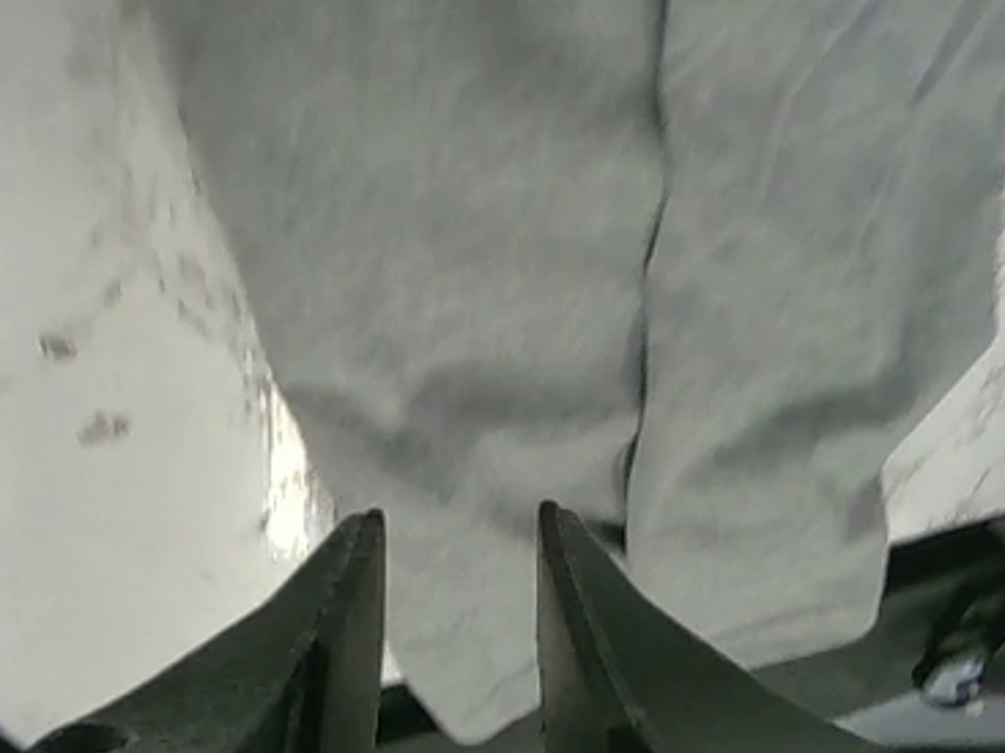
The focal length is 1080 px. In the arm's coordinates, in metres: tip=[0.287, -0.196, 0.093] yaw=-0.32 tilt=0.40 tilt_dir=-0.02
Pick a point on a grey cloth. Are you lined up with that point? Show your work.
Grey cloth: at (480, 143)
Spot straight below the gripper: (297, 216)
Error right in the image ~ 0.037 m
Error up in the image ~ 0.008 m
Image right, in the arm's axes = (cos(yaw), sin(yaw)) = (cos(-0.32), sin(-0.32)) = (0.949, -0.315)
Image up, in the arm's axes = (-sin(yaw), cos(yaw)) = (0.315, 0.949)
Move = error right * image right + error up * image up = 0.037 * (0.949, -0.315) + 0.008 * (0.315, 0.949) = (0.038, -0.004) m
Target = tip + move = (0.287, -0.196) + (0.038, -0.004) = (0.325, -0.200) m
Length of the move = sqrt(0.038**2 + (-0.004)**2) = 0.038 m
Lined up (within 0.02 m)? 0.038 >= 0.02, so no
